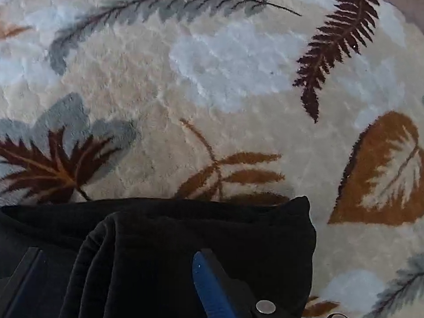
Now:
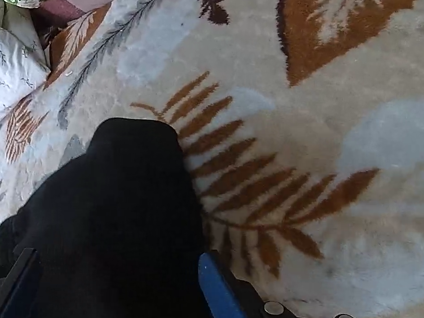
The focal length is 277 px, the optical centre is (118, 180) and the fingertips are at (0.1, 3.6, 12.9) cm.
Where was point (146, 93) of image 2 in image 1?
[206, 121]
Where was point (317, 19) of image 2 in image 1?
[371, 187]
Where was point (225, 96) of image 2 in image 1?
[284, 194]
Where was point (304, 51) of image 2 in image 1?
[349, 201]
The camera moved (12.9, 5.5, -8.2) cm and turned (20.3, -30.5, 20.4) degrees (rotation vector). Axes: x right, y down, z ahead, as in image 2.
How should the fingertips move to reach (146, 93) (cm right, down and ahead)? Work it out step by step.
Match in image 1: (206, 121)
Lens distortion: small
With the camera's turn undone = (206, 121) rotated by (-20.3, 30.5, -20.4) degrees = (393, 148)
Parallax in x = 393 - 146 = 247 px
Pixels from centre = 393 - 118 = 275 px
Depth = (focal length * move right - pixels from centre * move ahead) / parallax = (277 * 12.9 - 275 * (-8.2)) / 247 = (3573.3 - (-2255)) / 247 = 5828.3 / 247 = 23.6 cm
Right of the camera: about 2.5 cm
Down from the camera: about -7.7 cm
Offset = (right, down, depth) - fingertips = (2.5, -7.7, 23.6) - (0.1, 3.6, 12.9) = (2.4, -11.3, 10.7) cm
Would closing now pinch that exact spot? no
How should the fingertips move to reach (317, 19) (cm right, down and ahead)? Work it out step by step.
Match in image 1: (371, 187)
Lens distortion: too large to triangulate
Depth: about 12.0 cm
Right of the camera: about 12.8 cm
Down from the camera: about -10.4 cm
Offset = (right, down, depth) - fingertips = (12.8, -10.4, 12.0) - (0.1, 3.6, 12.9) = (12.7, -14.0, -0.9) cm
Would closing now pinch that exact spot? no
